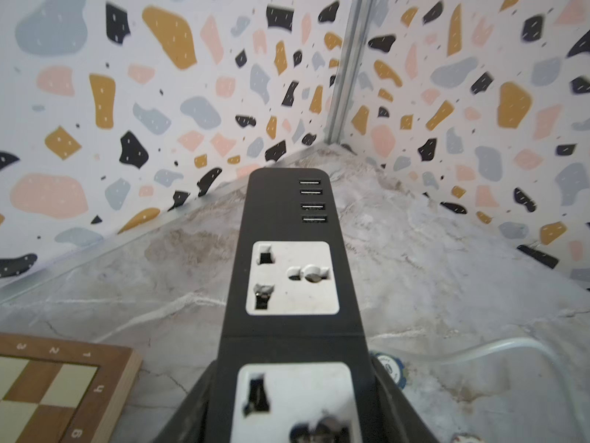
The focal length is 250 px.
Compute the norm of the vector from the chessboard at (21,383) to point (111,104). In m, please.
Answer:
That's roughly 0.248m.
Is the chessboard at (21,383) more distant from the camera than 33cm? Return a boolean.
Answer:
False
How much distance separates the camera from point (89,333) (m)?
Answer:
0.236m, roughly.
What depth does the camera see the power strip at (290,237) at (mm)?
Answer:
It's 104mm away.
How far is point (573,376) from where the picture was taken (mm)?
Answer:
That's 264mm.
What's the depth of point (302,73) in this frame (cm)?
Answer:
Somewhere near 45.6cm.
